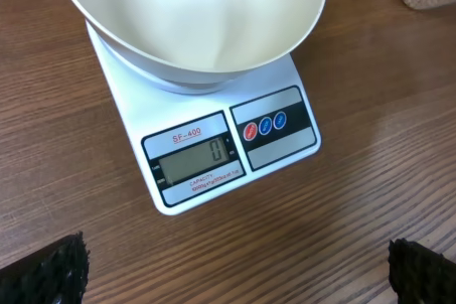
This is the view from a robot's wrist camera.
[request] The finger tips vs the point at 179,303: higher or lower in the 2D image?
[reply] In the 2D image, the finger tips appear higher than the point at 179,303.
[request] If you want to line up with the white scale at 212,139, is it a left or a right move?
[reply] Looks like left.
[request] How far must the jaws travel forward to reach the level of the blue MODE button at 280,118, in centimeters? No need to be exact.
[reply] That'd be 19 cm.
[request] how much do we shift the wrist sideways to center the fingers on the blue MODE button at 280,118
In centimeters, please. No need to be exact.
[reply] That's 3 cm to the right.
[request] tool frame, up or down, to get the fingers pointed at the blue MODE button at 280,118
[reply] Move the gripper down.
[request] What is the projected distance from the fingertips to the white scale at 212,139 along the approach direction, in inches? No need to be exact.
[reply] Approximately 6 in.
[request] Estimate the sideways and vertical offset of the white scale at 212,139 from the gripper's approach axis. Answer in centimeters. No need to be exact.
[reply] Move the gripper 3 cm to the left and 4 cm down.
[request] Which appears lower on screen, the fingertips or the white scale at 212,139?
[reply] The fingertips are lower in the picture.
